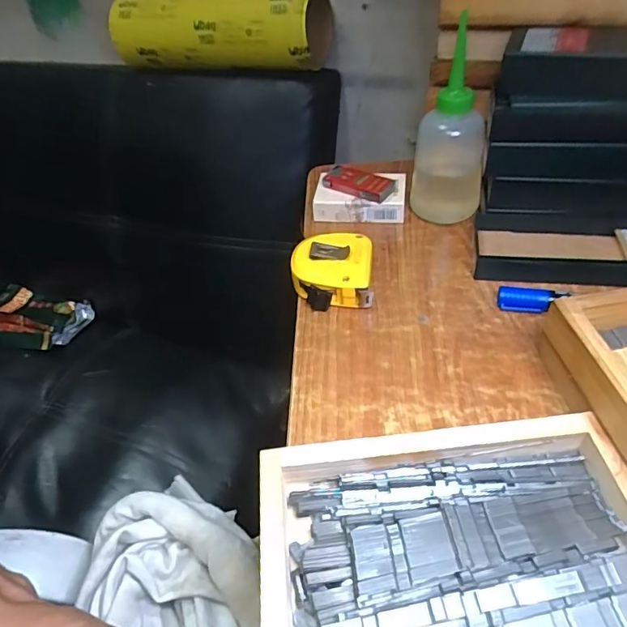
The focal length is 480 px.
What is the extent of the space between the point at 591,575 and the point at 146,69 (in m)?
0.832

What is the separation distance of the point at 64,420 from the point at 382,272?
0.609m

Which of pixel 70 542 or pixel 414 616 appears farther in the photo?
pixel 70 542

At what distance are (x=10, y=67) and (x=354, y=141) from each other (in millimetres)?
666

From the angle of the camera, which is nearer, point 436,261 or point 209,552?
point 209,552

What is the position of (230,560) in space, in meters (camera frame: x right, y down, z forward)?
(-0.063, 0.187, 0.364)

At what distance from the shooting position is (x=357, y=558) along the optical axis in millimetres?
236

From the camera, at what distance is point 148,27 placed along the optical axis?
2.315 feet

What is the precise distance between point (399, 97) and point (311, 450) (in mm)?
596

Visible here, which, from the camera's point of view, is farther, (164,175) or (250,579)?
(164,175)

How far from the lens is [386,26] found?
2.136 ft

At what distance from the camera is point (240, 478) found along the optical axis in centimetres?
70.1

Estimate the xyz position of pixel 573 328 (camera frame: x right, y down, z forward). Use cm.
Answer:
(15.3, 0.9, 28.2)

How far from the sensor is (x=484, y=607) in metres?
0.218

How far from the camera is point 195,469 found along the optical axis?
0.706 meters

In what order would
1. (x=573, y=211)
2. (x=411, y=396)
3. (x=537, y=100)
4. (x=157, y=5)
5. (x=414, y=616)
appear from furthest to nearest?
(x=157, y=5) → (x=573, y=211) → (x=537, y=100) → (x=411, y=396) → (x=414, y=616)

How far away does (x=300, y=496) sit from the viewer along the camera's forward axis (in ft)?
0.895

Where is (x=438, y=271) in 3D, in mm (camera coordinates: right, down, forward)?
(109, -36, 418)

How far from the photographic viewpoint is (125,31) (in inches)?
29.17

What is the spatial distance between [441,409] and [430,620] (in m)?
0.132

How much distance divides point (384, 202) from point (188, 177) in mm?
489

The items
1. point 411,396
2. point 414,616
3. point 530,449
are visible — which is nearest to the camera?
point 414,616

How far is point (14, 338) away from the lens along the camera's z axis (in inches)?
34.97
